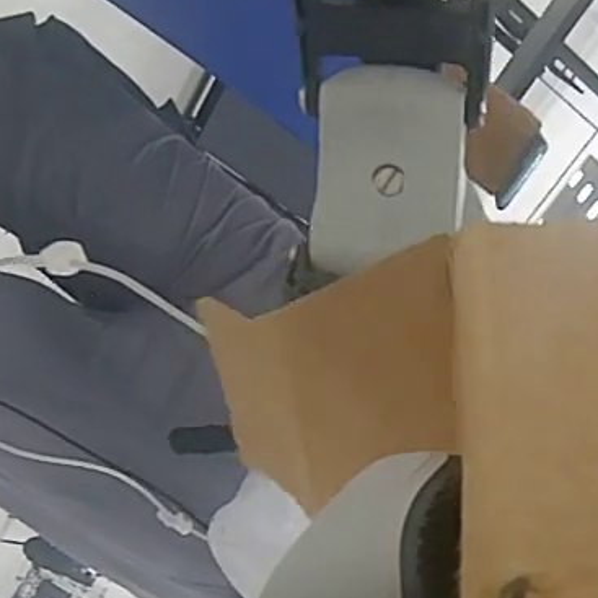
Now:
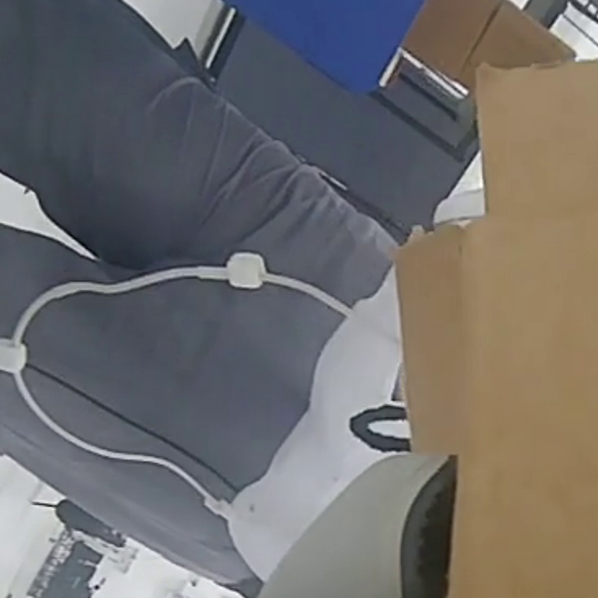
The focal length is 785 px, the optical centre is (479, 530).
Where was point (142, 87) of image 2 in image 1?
[129, 142]
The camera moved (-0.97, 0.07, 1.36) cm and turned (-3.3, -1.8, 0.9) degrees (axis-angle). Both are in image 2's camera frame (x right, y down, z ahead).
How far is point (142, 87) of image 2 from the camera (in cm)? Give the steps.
In image 1: (129, 142)
Lens distortion: too large to triangulate
Estimated depth ≈ 75.4 cm
